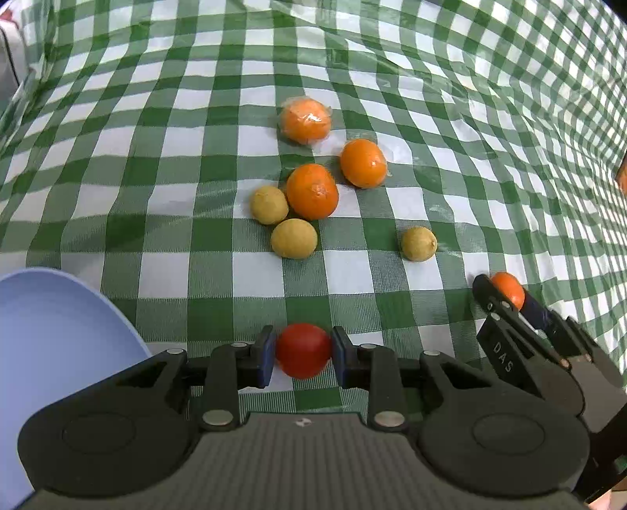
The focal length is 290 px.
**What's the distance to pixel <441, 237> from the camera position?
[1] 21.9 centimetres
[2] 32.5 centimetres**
[1]

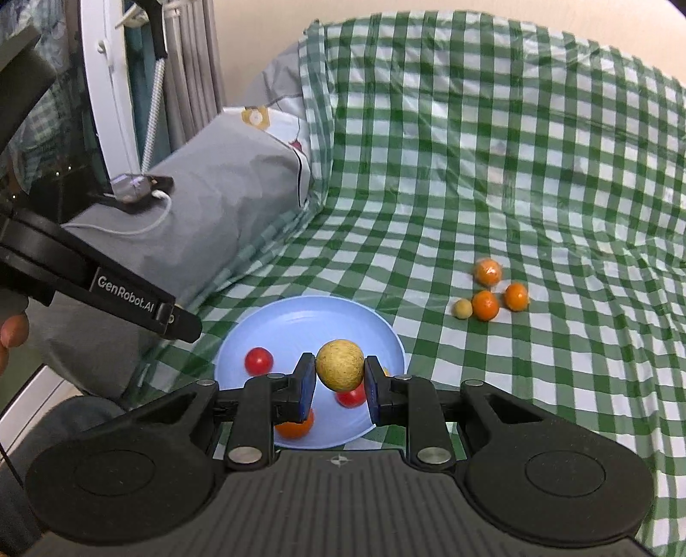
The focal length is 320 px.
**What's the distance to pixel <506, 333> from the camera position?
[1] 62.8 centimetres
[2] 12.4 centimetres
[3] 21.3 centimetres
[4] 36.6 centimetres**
[4]

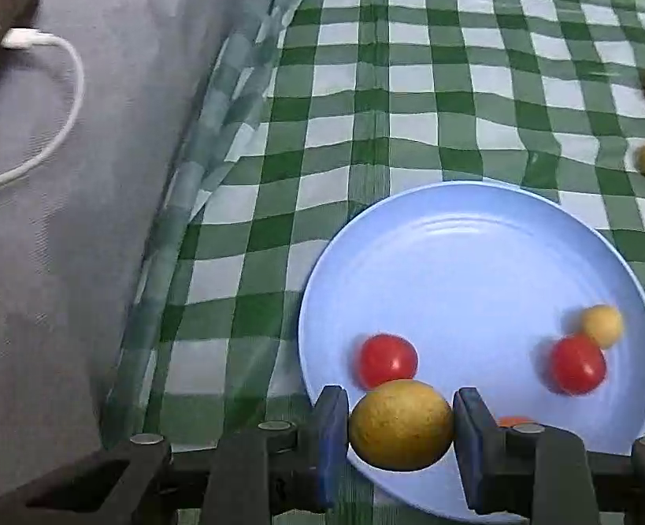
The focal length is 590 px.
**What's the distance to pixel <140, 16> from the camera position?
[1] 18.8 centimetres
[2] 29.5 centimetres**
[2]

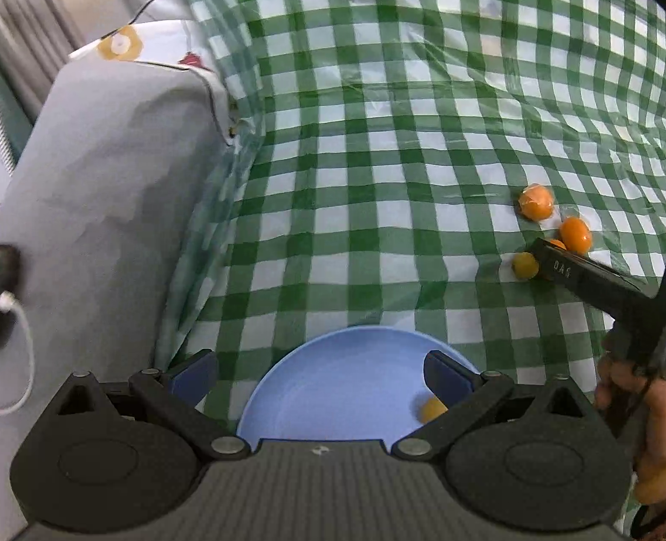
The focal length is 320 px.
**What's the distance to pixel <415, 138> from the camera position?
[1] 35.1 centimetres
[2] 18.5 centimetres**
[1]

